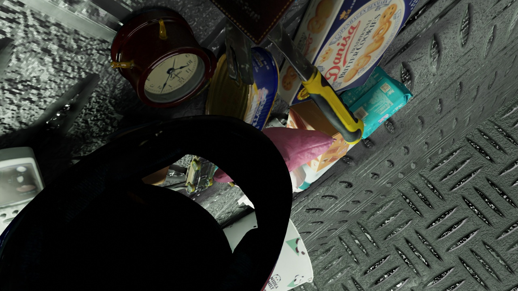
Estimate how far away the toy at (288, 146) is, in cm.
55.2
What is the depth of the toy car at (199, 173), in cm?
59.5
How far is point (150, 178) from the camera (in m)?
0.468
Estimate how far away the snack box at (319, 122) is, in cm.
66.3
